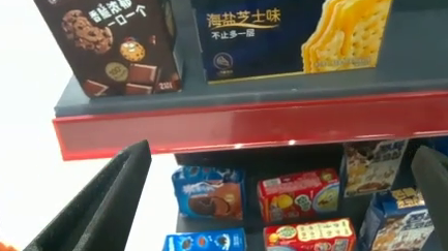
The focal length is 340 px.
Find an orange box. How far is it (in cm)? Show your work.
Position in the image: (303, 244)
Edges: (267, 249), (355, 239)
Size in the image = √((355 − 267)² + (249 − 239)²) = 89 px
Physical size ≈ 13.9 cm
Depth = focal length × physical size ÷ size in the image = 340 × 13.9 ÷ 89 = 53.1 cm
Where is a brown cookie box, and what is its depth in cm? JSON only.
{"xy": [108, 20], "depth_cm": 24.0}
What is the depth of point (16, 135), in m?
1.526
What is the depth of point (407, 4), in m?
0.370
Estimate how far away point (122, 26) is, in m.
0.244
